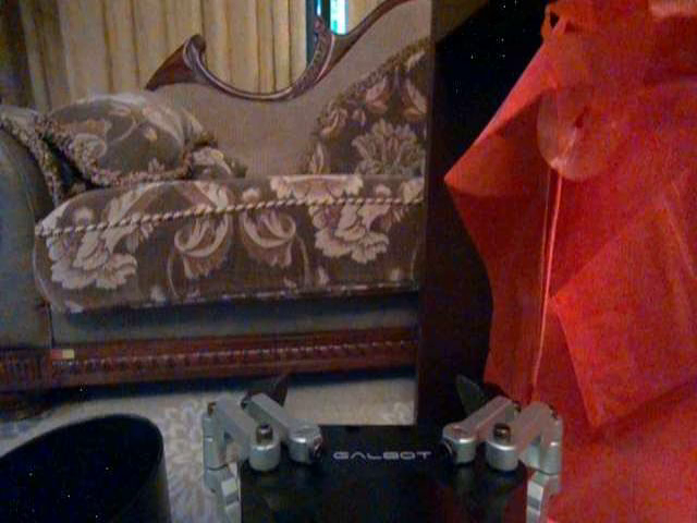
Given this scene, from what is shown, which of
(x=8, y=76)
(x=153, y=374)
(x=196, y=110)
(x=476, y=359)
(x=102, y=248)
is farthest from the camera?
(x=8, y=76)

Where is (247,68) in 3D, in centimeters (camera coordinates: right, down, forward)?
(-64.0, -91.5, 215.6)

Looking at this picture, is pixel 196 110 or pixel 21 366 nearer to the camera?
pixel 21 366

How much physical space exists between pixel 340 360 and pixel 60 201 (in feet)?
2.588

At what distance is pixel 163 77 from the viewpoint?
5.382 ft

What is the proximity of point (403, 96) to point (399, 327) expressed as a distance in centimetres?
82.1

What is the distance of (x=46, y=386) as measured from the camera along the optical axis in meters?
0.912

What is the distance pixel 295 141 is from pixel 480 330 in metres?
1.243

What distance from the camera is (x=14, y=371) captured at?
0.896 m

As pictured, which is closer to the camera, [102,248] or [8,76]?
[102,248]

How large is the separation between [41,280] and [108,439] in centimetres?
47.4

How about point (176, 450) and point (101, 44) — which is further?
point (101, 44)

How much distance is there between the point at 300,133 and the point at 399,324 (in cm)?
94.8

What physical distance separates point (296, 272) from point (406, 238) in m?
0.281

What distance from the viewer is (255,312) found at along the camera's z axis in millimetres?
962

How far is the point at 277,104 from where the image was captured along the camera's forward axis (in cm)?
169.6

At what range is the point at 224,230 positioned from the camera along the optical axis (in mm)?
838

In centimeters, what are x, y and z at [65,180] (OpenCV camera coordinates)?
(-73.4, -16.8, 89.7)

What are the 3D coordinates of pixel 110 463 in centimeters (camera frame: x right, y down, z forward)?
(-36.5, 22.2, 52.9)

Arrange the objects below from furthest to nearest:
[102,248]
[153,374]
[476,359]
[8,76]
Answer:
1. [8,76]
2. [153,374]
3. [102,248]
4. [476,359]

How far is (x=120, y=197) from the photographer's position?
836 mm

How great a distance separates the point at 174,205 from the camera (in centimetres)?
83.8

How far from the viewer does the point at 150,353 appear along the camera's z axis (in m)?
0.937
